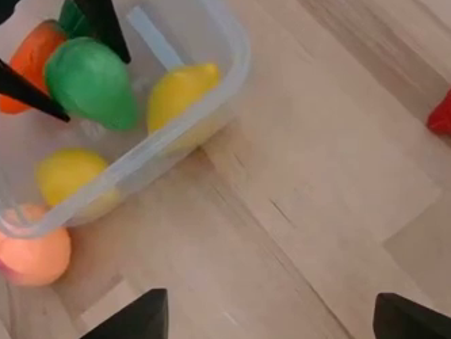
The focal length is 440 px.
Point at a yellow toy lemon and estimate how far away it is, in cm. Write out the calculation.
Position in the image: (188, 82)
Endpoints: (147, 115), (211, 64)
Size in pixels = sqrt((211 - 147)^2 + (115 - 64)^2) = 82 px
Real size ≈ 4.8 cm
Depth = focal length * real size / size in pixels = 440 * 4.8 / 82 = 25.8 cm
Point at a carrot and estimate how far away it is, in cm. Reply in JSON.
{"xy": [46, 35], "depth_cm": 28.3}
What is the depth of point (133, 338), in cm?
7.7
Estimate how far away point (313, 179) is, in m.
0.271
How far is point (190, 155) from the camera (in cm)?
29.3
